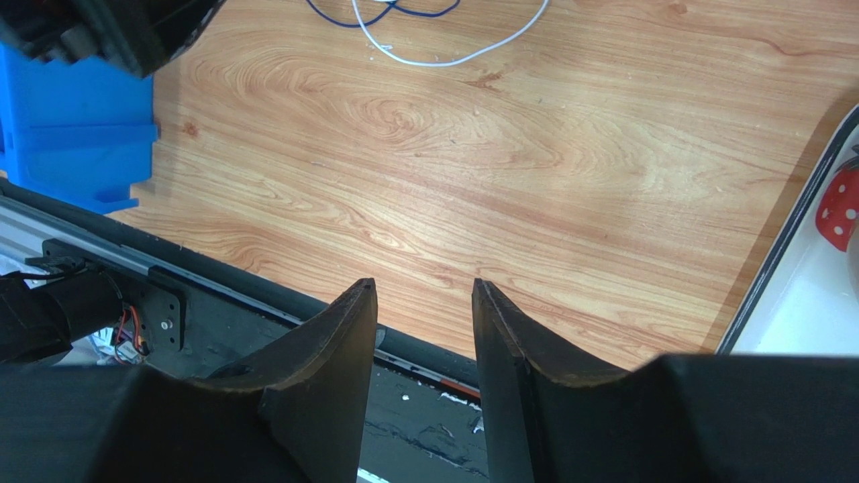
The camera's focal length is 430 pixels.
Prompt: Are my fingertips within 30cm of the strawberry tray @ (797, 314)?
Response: yes

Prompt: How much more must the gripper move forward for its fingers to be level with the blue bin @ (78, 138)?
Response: 18.5cm

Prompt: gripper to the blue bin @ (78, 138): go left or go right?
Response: left

